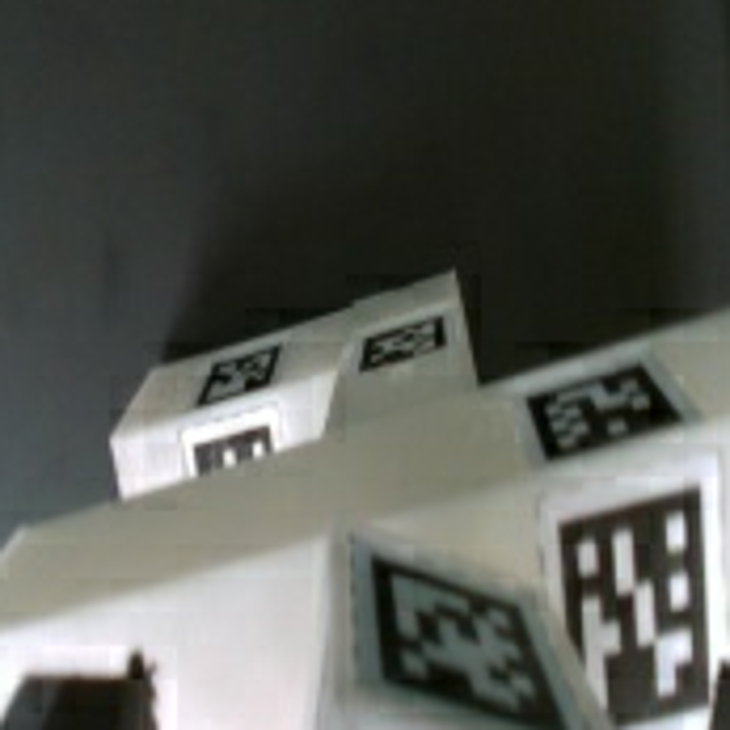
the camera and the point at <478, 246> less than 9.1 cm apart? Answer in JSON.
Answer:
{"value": false}
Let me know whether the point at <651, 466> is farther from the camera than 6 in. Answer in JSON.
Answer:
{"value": false}
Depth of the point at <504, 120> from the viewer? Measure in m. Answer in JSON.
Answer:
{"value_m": 0.182}
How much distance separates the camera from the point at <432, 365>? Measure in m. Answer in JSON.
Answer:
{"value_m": 0.129}
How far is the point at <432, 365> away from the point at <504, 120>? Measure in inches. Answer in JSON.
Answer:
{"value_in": 2.7}
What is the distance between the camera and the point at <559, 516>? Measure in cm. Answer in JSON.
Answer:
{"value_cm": 8.8}
